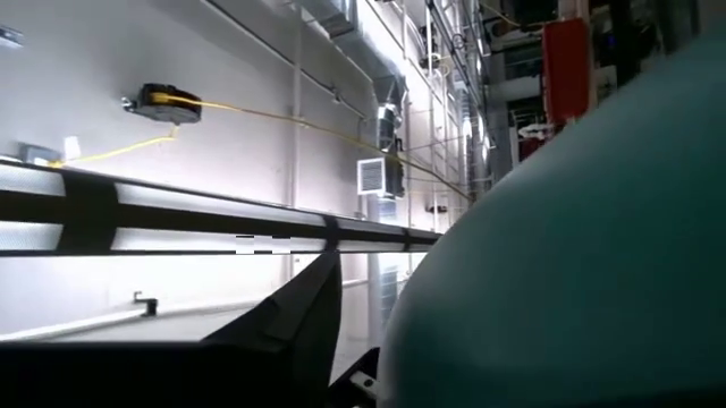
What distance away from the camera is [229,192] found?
235.8 centimetres

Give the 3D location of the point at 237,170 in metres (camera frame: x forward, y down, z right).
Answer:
(2.428, -0.237, -0.863)

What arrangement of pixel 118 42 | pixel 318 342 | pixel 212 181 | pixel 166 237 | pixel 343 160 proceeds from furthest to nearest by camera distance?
pixel 343 160
pixel 212 181
pixel 118 42
pixel 166 237
pixel 318 342

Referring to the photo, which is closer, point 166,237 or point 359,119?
point 166,237

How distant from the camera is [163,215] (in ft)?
3.702

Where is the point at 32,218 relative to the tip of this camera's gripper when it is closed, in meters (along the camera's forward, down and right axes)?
(0.730, 0.009, -0.787)

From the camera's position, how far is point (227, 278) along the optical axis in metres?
2.334

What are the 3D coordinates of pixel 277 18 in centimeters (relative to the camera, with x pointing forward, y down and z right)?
(285.8, -147.1, -71.0)

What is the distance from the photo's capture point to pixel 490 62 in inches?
196.18

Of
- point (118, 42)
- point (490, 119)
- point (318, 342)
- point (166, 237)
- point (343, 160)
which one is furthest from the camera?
point (490, 119)

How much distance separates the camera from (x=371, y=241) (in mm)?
2404

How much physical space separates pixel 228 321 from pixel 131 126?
49.66 inches

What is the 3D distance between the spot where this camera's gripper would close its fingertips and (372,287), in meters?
3.548

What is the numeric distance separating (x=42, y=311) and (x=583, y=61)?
3018 millimetres

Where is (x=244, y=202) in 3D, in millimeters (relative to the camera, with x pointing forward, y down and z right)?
(1472, -16, -495)

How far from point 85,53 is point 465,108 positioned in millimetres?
4218

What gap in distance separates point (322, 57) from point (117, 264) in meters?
2.425

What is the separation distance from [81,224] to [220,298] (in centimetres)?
145.6

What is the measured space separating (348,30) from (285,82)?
0.805m

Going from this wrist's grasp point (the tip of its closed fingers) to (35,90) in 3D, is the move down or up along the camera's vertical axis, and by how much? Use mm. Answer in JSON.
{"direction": "up", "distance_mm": 508}

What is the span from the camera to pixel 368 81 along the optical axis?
3947mm

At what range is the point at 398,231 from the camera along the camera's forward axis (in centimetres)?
288.0

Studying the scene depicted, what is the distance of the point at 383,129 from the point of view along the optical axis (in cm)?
375.2

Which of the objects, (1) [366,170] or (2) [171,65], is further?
(1) [366,170]

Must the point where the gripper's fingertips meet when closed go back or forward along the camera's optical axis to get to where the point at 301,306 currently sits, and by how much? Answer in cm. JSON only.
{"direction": "back", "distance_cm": 3.6}

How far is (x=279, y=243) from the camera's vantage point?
1.628 metres

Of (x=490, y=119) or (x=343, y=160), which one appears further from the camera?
(x=490, y=119)
